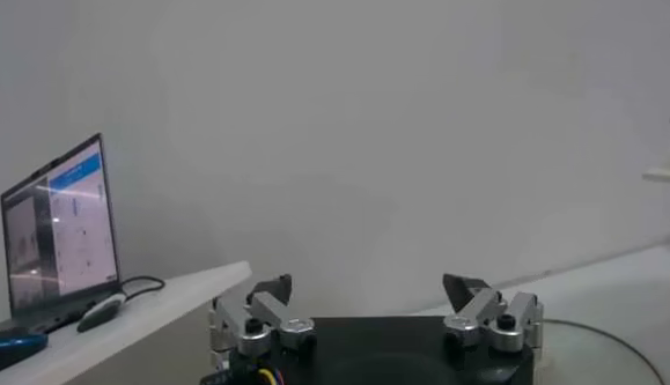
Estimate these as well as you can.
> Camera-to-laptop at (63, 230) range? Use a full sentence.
The z-distance from the camera to the laptop at (63, 230) is 66.8 cm.
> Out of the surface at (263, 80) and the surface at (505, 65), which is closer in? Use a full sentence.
Comparing the surface at (263, 80) with the surface at (505, 65), the nearer to the camera is the surface at (505, 65).
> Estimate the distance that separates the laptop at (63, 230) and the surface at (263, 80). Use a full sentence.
As the crow flies, the laptop at (63, 230) to the surface at (263, 80) is 43.5 cm.
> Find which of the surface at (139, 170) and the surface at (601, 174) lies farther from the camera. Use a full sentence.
Of the surface at (139, 170) and the surface at (601, 174), the camera is farther from the surface at (139, 170).
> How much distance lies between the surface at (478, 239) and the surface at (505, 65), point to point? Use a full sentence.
Measured point to point, the surface at (478, 239) and the surface at (505, 65) are 28.9 cm apart.
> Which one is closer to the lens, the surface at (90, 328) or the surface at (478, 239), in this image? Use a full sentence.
Between the surface at (90, 328) and the surface at (478, 239), the one that comes first in depth is the surface at (90, 328).
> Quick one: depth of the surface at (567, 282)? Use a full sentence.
The distance from the camera to the surface at (567, 282) is 56.7 cm.
